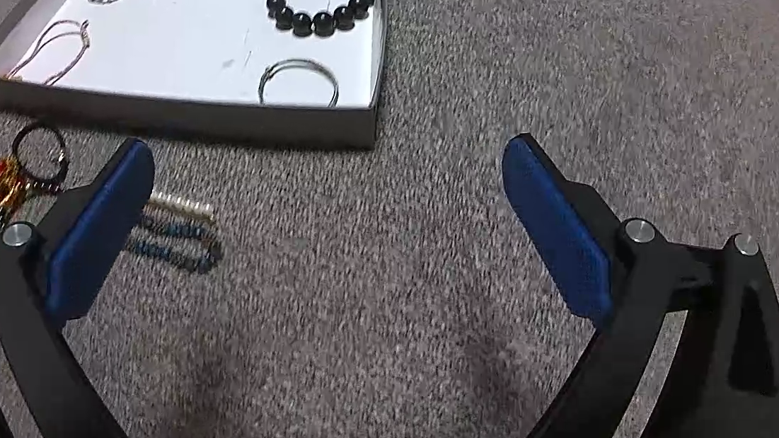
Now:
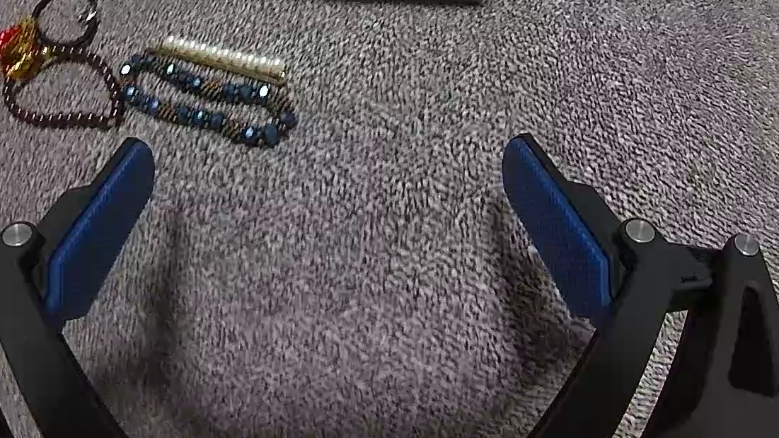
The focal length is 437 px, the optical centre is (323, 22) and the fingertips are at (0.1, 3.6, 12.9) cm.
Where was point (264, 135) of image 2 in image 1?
[200, 264]
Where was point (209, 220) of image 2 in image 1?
[164, 324]
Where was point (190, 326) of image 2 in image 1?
[158, 395]
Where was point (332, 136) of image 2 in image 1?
[249, 266]
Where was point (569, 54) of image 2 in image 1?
[441, 194]
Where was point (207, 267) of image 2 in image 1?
[167, 356]
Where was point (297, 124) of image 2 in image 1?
[223, 256]
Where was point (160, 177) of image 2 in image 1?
[128, 294]
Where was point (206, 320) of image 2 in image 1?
[169, 391]
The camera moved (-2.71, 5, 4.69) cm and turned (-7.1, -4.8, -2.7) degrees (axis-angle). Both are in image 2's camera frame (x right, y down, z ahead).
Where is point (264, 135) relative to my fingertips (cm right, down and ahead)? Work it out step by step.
Same point in image 1: (200, 264)
Lens distortion: too large to triangulate
Estimated depth: about 14.7 cm
Right of the camera = (x - centre x) * depth / focal length = (264 - 323) * 14.7 / 437 = -2.0 cm
Down from the camera = (y - centre y) * depth / focal length = (135 - 22) * 14.7 / 437 = 3.8 cm
From the fingertips = (right, down, depth) - fingertips = (-2.0, 3.8, 14.7) - (0.1, 3.6, 12.9) = (-2.1, 0.2, 1.8) cm
Would the fingertips close on that exact spot? no
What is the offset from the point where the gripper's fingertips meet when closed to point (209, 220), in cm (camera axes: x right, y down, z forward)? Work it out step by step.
Same point in image 1: (164, 324)
Lens distortion: too large to triangulate
Estimated depth: about 13.0 cm
Right of the camera: about -3.8 cm
Down from the camera: about 6.5 cm
From the fingertips = (right, down, depth) - fingertips = (-3.8, 6.5, 13.0) - (0.1, 3.6, 12.9) = (-3.9, 2.9, 0.1) cm
Would the fingertips close on that exact spot? no
